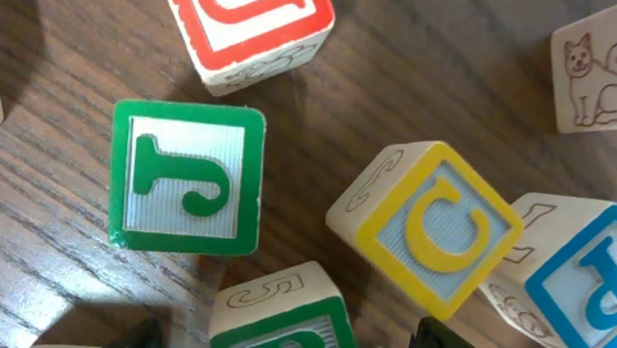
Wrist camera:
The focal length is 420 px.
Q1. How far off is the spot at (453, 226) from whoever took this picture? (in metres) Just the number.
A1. 0.091

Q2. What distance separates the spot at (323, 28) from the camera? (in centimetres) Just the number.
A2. 8.5

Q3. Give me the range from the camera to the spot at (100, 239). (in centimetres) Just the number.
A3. 10.8

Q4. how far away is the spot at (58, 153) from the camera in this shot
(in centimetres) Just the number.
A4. 10.6

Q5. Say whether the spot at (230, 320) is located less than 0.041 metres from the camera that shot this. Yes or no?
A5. no

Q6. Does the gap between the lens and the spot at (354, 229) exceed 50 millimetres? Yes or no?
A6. yes

